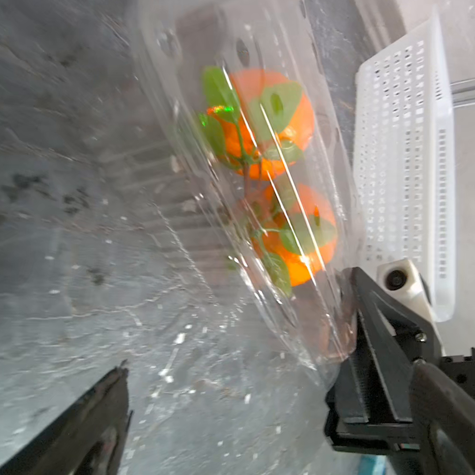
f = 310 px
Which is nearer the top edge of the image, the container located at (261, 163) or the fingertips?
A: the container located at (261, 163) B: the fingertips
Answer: A
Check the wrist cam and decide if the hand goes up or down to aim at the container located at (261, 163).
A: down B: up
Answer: B
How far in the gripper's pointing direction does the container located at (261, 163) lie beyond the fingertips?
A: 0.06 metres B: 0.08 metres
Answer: B
